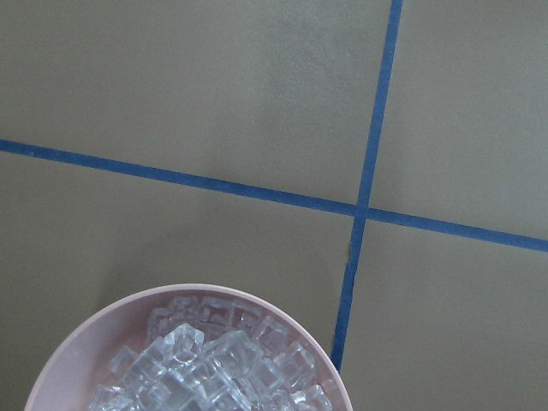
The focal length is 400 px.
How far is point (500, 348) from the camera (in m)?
0.335
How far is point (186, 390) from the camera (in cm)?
27.2
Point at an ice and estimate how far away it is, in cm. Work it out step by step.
Location: (295, 361)
Edges: (288, 348), (307, 386)
Span in the image = √((307 - 288)² + (386 - 348)²) = 42 px
Actual span ≈ 2.9 cm
Distance = focal length × actual span / span in the image = 400 × 2.9 / 42 = 27.6 cm
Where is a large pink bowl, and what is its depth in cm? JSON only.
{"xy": [65, 384], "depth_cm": 25.9}
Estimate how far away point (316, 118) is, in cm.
34.9
